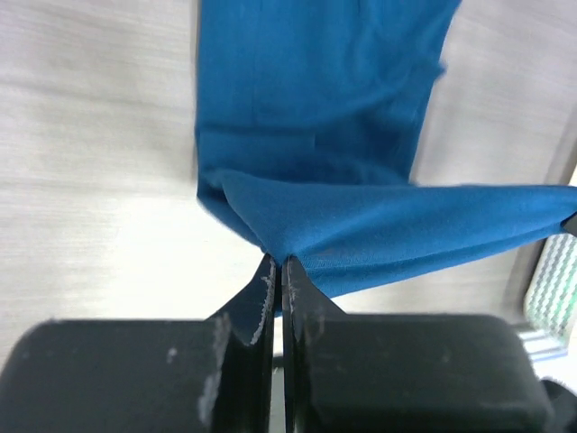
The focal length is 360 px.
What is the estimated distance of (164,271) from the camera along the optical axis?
0.979ft

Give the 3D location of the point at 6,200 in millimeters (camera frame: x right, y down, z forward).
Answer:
(-194, -12, 240)

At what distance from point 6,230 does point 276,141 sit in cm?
20.9

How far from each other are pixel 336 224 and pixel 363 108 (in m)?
0.196

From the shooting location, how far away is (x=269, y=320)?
8.2cm

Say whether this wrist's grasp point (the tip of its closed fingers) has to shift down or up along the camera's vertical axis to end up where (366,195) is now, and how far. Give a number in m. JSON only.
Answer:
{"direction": "up", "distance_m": 0.030}

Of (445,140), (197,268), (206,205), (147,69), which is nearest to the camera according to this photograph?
(147,69)

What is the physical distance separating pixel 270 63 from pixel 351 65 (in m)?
0.075

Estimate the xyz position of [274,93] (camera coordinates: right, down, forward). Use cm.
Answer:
(-1.2, -10.3, 29.0)

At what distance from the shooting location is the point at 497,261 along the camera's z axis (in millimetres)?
475

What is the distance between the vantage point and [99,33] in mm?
234

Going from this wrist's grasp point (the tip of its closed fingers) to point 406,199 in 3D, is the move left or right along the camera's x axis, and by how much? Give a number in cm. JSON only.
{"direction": "right", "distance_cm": 6.5}

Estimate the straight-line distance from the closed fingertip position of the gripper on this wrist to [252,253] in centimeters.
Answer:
18.1

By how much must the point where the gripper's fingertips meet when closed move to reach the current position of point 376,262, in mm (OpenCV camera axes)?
(46, 3, 23)

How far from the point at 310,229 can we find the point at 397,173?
0.233 metres

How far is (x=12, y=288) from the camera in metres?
0.256

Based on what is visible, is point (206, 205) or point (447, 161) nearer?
point (206, 205)

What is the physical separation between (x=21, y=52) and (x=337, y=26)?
0.229 meters

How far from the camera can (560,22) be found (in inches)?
15.59

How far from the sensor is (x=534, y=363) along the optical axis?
572 millimetres

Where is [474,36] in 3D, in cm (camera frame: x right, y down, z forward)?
(18.8, -18.5, 35.5)

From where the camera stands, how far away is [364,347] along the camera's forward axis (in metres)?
0.032

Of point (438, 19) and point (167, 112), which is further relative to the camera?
point (438, 19)

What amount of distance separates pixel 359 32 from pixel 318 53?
0.042m

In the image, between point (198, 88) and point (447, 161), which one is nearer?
point (198, 88)

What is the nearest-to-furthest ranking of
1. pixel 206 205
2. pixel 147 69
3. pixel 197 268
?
pixel 147 69 < pixel 206 205 < pixel 197 268

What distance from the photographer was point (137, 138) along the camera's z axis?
26.1 centimetres
